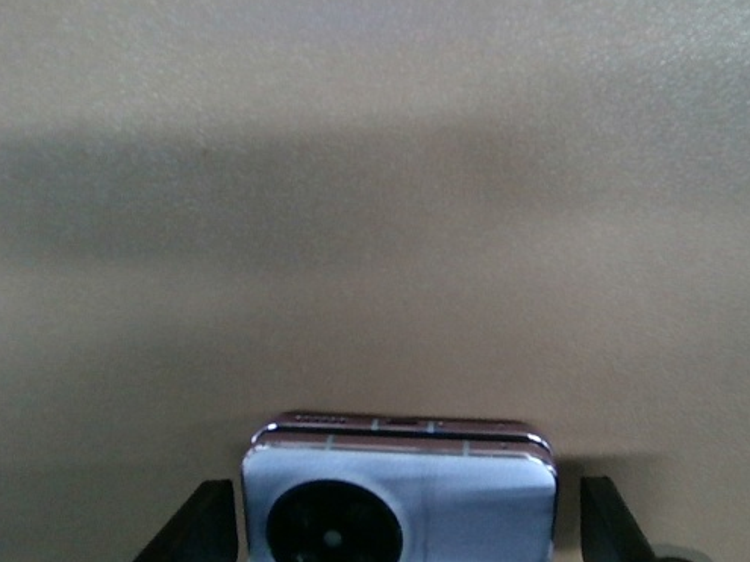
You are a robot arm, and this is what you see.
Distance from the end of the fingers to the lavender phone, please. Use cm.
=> 3
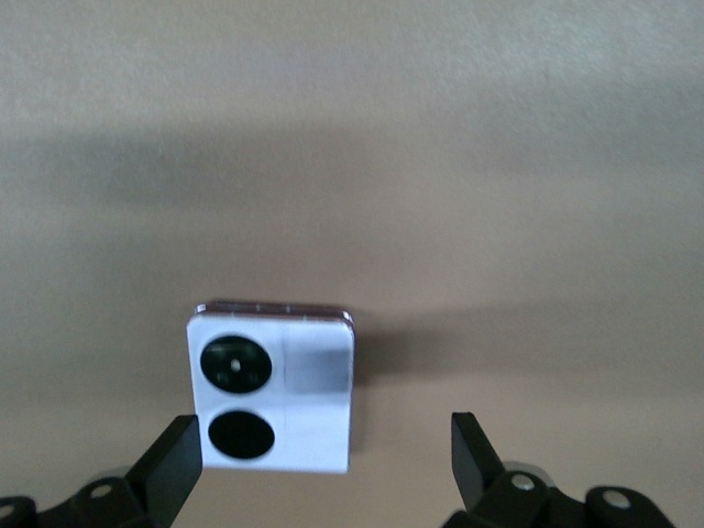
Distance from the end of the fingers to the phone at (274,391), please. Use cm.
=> 3
